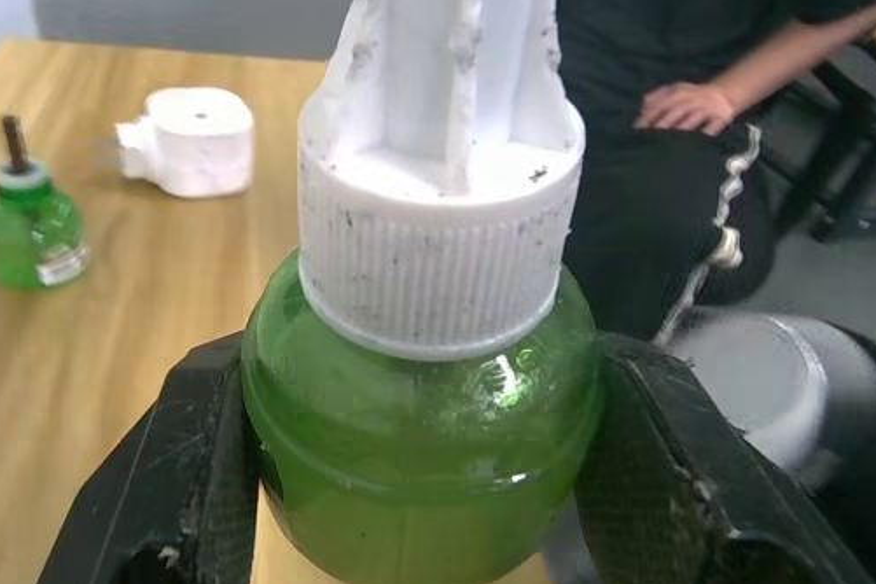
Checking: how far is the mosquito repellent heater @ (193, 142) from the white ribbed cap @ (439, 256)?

35.0 centimetres

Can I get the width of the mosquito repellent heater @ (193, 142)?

7.6 centimetres

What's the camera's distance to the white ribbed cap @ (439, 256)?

5.7 centimetres

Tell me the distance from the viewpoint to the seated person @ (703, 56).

89.4 centimetres

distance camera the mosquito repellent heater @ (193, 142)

38.3 centimetres

